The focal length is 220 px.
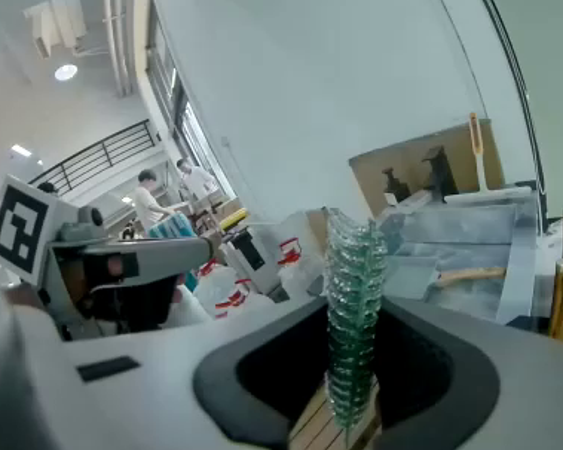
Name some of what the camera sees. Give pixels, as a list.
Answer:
- green mesh scrubber (354, 291)

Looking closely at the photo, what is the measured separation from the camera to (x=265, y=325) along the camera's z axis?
0.079m

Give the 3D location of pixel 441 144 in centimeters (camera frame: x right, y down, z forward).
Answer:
(48.8, -24.6, 54.4)

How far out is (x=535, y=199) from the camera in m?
0.305

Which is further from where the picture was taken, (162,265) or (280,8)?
(280,8)

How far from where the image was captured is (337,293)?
0.087 metres

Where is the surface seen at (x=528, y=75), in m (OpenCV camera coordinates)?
(0.587, -0.369, 0.253)

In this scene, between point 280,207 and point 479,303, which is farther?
point 280,207

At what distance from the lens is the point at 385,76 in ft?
1.956

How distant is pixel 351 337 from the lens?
85mm

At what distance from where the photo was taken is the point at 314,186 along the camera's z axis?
4.214 ft

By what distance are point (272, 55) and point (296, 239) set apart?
3.215ft

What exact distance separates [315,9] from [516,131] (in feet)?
2.818

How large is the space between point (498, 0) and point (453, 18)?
13.4cm

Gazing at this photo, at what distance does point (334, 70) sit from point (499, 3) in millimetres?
624

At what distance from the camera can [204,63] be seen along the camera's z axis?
5.386 feet

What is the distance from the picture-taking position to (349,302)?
0.083m

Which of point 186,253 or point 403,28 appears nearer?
point 186,253
